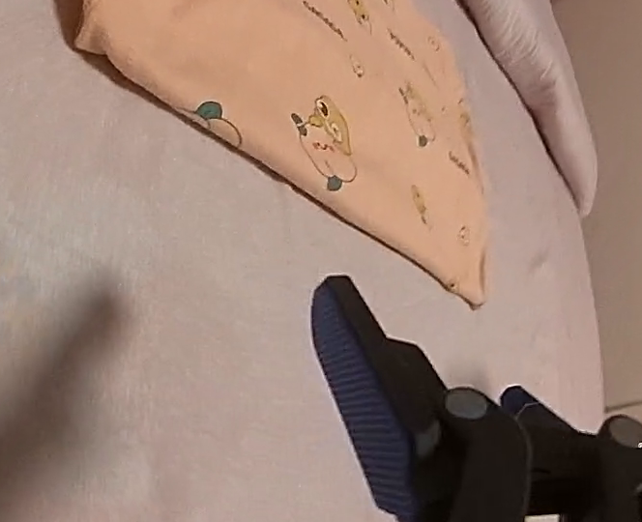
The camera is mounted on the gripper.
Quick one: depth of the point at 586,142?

0.934 m

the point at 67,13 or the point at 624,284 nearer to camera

the point at 67,13

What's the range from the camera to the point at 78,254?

0.161 m

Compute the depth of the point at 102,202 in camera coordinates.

0.172 m

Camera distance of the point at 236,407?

0.206 m

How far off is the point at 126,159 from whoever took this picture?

0.183 m

